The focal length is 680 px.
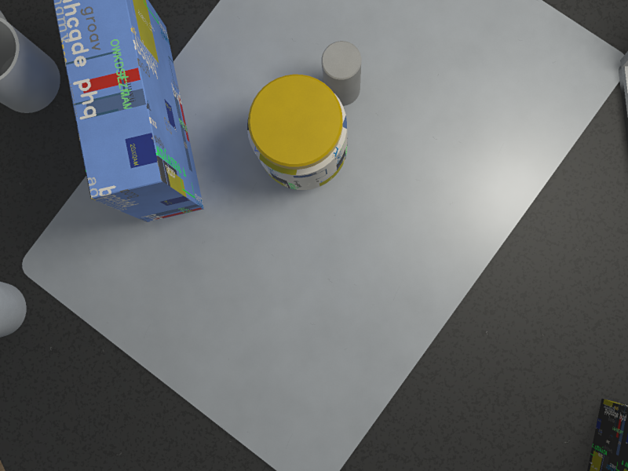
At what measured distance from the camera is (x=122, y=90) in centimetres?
53.8

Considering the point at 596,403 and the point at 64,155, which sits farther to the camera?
the point at 64,155

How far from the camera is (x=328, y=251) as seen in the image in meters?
0.67

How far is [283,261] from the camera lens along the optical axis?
668mm

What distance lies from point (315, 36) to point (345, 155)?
135mm

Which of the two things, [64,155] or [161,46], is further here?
[64,155]

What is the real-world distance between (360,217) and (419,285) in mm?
87

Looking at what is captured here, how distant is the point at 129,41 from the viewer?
542 mm

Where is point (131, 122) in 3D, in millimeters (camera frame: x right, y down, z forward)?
(-144, -90, 535)

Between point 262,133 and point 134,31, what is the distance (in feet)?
0.43

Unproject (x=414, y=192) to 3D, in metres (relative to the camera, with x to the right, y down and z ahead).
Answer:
(0.100, -0.042, 0.668)

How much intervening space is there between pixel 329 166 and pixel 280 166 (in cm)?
4.9

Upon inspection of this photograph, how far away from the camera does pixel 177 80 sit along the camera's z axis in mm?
692

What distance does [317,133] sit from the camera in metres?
0.57

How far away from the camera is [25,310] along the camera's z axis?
0.68m

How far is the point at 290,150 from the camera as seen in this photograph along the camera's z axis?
1.886ft
